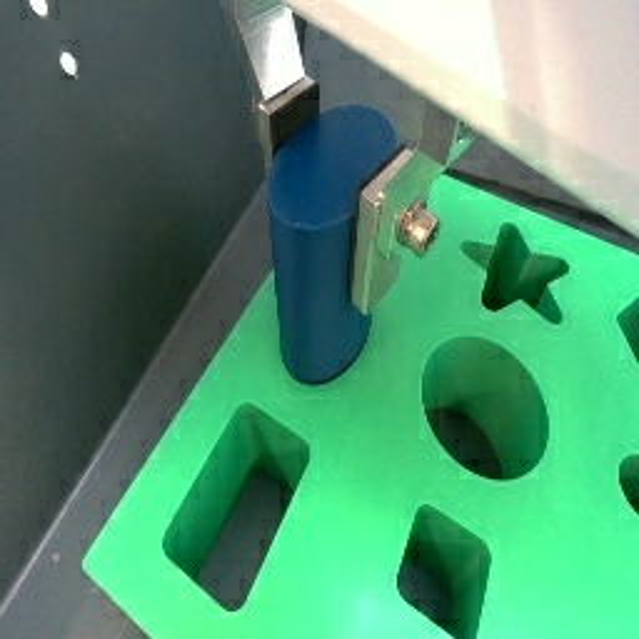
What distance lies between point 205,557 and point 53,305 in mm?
113

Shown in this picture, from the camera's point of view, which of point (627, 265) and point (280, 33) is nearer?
point (280, 33)

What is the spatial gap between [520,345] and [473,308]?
0.96 inches

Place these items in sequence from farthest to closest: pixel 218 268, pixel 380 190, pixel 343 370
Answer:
pixel 218 268, pixel 343 370, pixel 380 190

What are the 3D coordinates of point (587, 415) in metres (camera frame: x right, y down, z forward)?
(0.114, 0.030, 0.160)

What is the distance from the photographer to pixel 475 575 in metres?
0.14

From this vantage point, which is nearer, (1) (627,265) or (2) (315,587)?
(2) (315,587)

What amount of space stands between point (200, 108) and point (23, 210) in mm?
120

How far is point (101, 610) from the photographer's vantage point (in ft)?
0.56

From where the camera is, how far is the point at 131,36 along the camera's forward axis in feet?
0.67

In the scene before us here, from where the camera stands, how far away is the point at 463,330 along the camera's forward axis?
181 mm

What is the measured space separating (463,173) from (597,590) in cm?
25.0

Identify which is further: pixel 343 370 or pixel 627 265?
pixel 627 265

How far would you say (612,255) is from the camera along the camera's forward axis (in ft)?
0.69

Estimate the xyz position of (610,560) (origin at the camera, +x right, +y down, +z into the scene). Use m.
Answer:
(0.103, 0.063, 0.134)

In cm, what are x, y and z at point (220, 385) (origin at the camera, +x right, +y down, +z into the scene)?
(-3.9, 2.1, 16.6)

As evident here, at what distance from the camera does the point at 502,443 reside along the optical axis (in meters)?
0.20

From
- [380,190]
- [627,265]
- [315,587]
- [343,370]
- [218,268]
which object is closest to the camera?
[380,190]

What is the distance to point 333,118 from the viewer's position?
136 mm

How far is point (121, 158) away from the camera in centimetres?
20.5

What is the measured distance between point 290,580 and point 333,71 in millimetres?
312

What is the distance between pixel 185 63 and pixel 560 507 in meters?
0.26

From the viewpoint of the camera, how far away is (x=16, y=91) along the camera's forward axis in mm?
161
